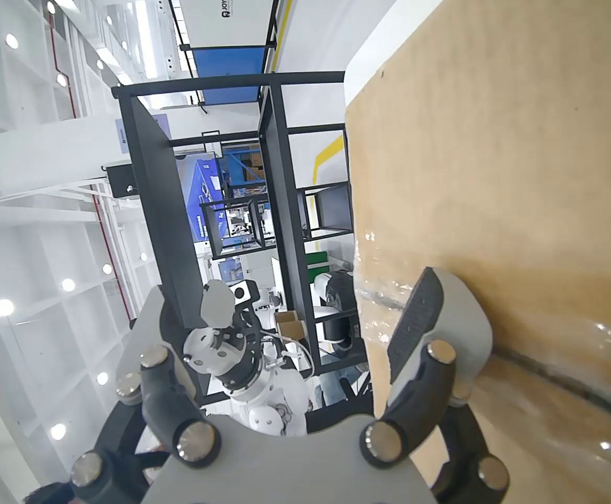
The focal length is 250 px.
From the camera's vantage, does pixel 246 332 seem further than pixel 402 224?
Yes

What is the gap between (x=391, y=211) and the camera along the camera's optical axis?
131 millimetres

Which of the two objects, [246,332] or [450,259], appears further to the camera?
[246,332]

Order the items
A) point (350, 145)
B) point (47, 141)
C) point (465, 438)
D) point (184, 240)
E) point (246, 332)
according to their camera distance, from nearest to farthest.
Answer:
1. point (465, 438)
2. point (350, 145)
3. point (246, 332)
4. point (184, 240)
5. point (47, 141)

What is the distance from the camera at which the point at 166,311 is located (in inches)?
3.98

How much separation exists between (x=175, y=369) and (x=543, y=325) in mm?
110

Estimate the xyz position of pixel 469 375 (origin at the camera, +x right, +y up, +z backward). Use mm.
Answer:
(51, -39, -76)

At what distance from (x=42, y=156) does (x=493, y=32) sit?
14.376ft

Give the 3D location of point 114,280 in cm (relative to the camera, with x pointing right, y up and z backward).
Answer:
(-338.4, -51.8, -430.4)

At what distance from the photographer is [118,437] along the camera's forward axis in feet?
0.210

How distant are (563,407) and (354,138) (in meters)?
0.151

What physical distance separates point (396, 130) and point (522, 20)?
6.0 cm

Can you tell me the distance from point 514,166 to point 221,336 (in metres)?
0.301

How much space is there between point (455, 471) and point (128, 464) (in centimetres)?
8.7

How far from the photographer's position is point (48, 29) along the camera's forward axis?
9.878ft

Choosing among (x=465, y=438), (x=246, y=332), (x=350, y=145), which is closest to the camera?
(x=465, y=438)

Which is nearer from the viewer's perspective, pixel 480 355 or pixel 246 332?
pixel 480 355

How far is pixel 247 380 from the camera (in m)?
0.331

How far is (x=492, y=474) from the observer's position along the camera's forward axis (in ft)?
0.196

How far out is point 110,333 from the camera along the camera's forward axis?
398.4 cm

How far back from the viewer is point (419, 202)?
4.32 inches

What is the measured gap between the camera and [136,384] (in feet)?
0.243

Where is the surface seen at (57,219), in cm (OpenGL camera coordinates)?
(-359.9, 46.3, -344.4)
